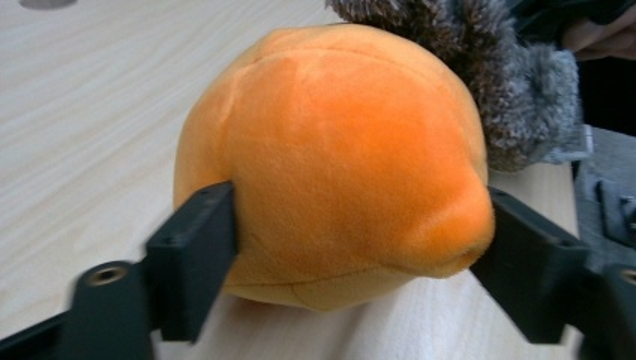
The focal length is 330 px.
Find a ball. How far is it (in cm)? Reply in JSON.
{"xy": [335, 161], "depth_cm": 7.4}
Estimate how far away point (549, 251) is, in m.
0.066
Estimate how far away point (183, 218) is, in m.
0.071
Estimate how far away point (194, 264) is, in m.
0.066
